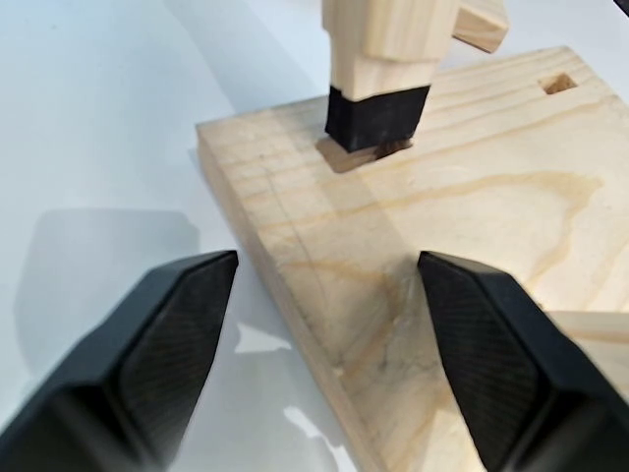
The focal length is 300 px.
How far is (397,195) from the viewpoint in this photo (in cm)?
11.6

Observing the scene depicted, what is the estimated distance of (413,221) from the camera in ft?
0.367

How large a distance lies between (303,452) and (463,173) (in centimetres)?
12.4

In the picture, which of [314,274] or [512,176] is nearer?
[314,274]

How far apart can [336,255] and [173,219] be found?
0.255 ft

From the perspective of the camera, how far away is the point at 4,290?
107mm

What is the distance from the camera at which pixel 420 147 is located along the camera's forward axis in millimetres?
128

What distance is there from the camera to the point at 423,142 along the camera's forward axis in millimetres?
129

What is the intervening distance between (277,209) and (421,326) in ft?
0.204

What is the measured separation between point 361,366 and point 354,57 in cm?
9.3

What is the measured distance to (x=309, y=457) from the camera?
104 mm

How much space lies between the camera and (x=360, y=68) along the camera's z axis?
9.4 centimetres

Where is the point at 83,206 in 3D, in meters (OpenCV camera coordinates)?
(-0.100, -0.018, 0.126)

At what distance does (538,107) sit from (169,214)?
7.44 inches

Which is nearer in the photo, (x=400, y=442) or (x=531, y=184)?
(x=400, y=442)

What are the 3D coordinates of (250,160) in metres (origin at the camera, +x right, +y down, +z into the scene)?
(-0.026, -0.034, 0.113)

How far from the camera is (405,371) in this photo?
0.089 metres

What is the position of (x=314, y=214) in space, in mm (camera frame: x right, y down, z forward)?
(-2, -13, 107)

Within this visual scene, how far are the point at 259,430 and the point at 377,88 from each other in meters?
0.124

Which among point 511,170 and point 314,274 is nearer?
point 314,274

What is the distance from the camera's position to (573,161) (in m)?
0.140
